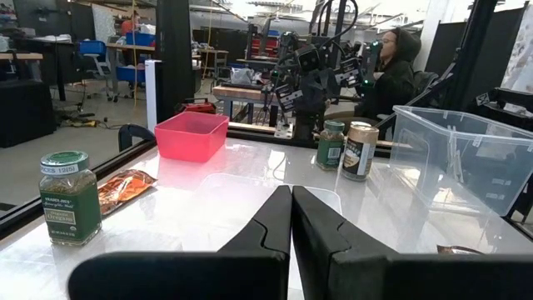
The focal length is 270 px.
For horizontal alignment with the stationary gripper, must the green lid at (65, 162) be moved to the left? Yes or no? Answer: No.
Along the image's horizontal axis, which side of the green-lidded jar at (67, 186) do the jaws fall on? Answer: Right.
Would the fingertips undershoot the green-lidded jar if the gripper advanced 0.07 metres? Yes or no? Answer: Yes.
